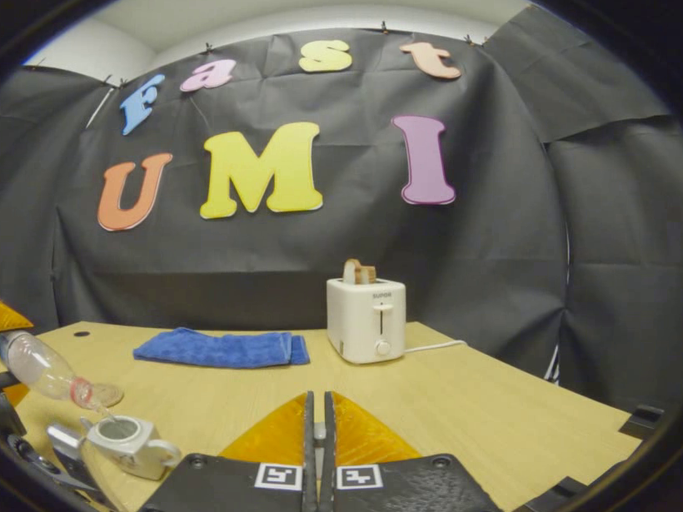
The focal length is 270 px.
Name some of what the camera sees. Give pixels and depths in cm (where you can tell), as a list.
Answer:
- lidless teapot (130, 445): 10.6 cm
- wooden table (496, 419): 23.8 cm
- white toaster (364, 319): 47.8 cm
- tipped bottle (37, 367)
- folded blue cloth (220, 348): 50.8 cm

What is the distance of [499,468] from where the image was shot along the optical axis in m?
0.144

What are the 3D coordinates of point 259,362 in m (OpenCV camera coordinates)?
(-0.152, 0.222, 0.460)

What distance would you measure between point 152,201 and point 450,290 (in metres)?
0.984

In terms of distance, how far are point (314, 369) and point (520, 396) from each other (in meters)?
0.362

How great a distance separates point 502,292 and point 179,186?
1.051m

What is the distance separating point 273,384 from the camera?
1.277 feet

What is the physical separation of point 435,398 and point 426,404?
0.023m

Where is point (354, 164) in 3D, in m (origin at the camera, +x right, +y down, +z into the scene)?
(0.041, -0.294, 0.737)

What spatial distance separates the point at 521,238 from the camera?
0.681m

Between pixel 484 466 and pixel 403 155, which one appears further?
pixel 403 155

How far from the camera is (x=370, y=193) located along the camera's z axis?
72.6cm

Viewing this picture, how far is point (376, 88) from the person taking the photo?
2.480ft

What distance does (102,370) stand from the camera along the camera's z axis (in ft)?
1.090

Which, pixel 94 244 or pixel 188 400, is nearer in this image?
pixel 188 400

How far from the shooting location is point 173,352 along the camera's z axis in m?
0.454

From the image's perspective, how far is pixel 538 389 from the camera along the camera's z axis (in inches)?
11.37
